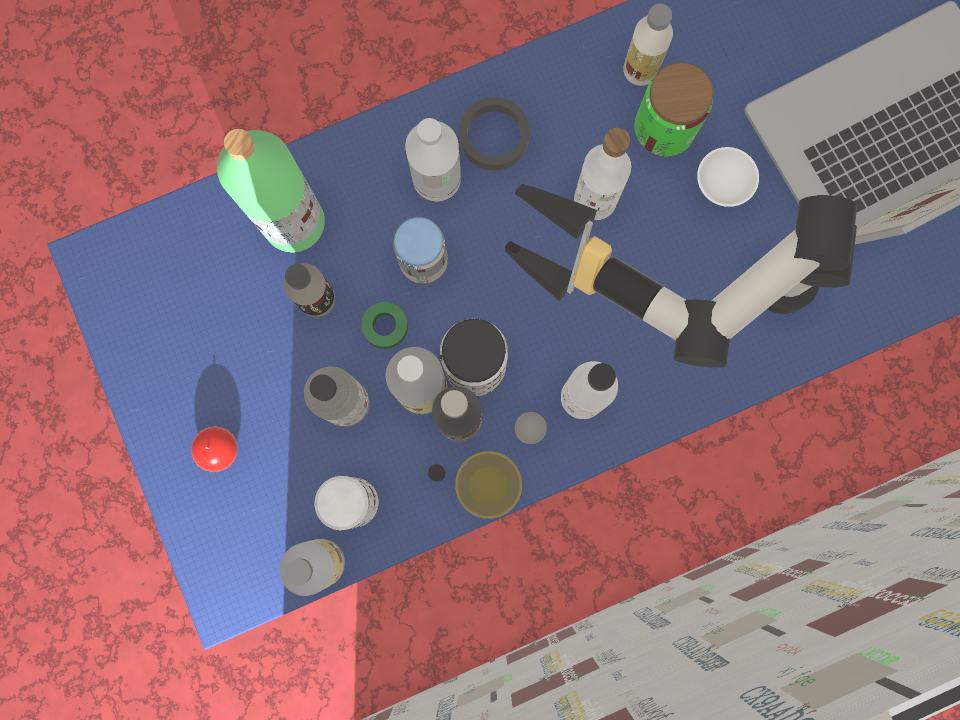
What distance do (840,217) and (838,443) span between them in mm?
1115

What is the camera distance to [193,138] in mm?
2190

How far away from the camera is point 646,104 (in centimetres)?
129.0

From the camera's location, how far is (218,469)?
129.6 centimetres

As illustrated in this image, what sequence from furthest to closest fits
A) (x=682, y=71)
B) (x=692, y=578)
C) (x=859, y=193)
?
1. (x=692, y=578)
2. (x=859, y=193)
3. (x=682, y=71)

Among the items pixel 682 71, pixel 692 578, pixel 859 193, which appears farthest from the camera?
pixel 692 578

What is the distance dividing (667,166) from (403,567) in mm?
1060

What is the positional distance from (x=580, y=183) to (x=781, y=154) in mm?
305

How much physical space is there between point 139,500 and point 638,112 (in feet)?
4.404

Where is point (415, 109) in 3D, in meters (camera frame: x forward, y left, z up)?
(1.401, 0.091, 0.355)

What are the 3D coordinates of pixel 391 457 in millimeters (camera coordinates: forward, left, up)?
(1333, 119, -132)

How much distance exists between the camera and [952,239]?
136.9cm

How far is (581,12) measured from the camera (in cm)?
222.5

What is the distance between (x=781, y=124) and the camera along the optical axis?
1.382 metres

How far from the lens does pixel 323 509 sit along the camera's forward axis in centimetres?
120.3

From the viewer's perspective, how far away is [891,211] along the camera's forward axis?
53.05 inches

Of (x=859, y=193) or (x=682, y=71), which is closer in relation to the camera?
(x=682, y=71)

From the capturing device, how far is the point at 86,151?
2.187m

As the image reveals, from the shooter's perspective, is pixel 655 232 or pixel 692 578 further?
pixel 692 578

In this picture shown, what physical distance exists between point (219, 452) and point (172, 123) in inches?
46.03

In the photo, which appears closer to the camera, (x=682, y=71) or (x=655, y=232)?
(x=682, y=71)

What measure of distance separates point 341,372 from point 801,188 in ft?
2.246

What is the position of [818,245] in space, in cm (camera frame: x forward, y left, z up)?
(108.4, -37.2, 12.6)
